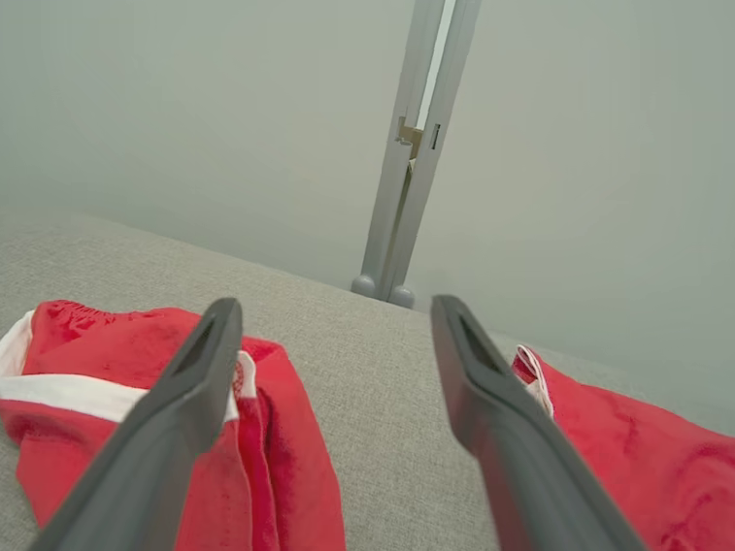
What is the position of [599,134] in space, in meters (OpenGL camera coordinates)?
(0.298, 0.182, -0.646)

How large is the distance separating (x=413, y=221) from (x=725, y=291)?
434 millimetres

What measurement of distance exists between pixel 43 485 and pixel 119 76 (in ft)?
2.40

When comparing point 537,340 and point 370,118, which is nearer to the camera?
point 370,118

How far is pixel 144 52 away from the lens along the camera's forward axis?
0.73 meters

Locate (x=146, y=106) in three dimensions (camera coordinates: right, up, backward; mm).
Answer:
(-368, 283, -764)

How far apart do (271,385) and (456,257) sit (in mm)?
601

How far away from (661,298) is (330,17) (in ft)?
2.00

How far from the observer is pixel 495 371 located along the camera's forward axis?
90mm

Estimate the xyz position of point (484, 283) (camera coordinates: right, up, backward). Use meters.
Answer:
(0.181, -0.013, -0.769)

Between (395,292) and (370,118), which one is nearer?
(370,118)

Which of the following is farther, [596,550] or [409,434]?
[409,434]

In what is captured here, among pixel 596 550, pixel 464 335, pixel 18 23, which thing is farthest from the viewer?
pixel 18 23

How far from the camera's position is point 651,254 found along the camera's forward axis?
0.69 m

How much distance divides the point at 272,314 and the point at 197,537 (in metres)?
0.26

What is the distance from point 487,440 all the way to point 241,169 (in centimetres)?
76.0

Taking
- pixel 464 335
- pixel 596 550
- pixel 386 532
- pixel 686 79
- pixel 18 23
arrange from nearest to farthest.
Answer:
pixel 596 550 → pixel 464 335 → pixel 386 532 → pixel 686 79 → pixel 18 23

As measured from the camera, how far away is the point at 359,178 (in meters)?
0.74

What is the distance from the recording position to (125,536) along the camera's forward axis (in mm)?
58

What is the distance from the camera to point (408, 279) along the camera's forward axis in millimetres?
799

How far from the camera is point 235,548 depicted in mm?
165

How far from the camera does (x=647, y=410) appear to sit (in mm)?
362

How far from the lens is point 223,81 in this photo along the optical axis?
72.2cm
